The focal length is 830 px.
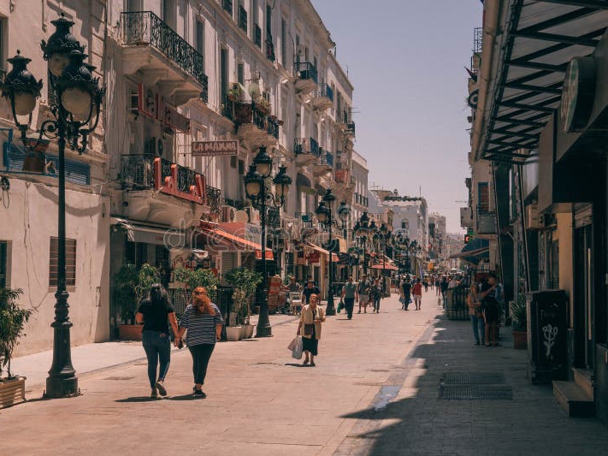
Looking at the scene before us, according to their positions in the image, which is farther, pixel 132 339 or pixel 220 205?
pixel 220 205

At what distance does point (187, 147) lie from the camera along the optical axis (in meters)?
27.8

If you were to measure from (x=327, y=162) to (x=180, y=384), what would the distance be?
40.8 meters

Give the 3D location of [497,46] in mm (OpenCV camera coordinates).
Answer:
(2252, -2113, 9720)

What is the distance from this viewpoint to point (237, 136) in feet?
111

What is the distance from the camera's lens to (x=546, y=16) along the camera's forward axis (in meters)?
8.26

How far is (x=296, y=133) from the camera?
149ft

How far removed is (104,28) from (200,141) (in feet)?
20.2

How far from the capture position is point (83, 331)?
19944mm

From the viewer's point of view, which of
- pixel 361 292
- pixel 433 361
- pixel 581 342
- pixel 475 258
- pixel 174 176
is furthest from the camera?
pixel 475 258

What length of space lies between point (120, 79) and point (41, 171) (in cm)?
681

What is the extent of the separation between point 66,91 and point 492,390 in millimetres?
7578

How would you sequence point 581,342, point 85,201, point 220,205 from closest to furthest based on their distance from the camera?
point 581,342
point 85,201
point 220,205

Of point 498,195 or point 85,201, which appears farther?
point 498,195

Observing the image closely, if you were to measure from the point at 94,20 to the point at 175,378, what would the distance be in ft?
35.5

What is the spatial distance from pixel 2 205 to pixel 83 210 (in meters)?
3.57

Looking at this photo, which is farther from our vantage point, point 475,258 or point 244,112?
point 475,258

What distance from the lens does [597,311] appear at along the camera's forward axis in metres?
10.0

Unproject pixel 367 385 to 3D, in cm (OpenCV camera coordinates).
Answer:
(101, 252, 1334)

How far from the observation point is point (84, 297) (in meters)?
20.2

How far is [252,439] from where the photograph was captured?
8.84 meters

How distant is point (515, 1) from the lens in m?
7.50

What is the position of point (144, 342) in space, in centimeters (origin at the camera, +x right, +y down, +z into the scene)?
(-227, 164, 1185)
